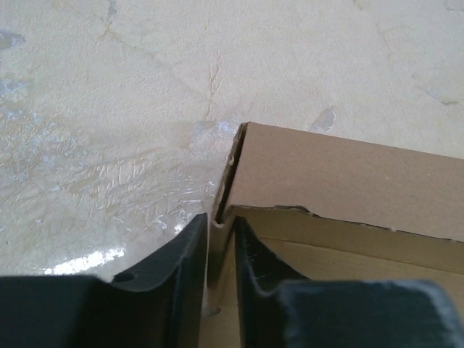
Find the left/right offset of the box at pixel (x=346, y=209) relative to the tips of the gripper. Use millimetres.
right 52
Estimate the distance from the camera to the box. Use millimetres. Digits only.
112
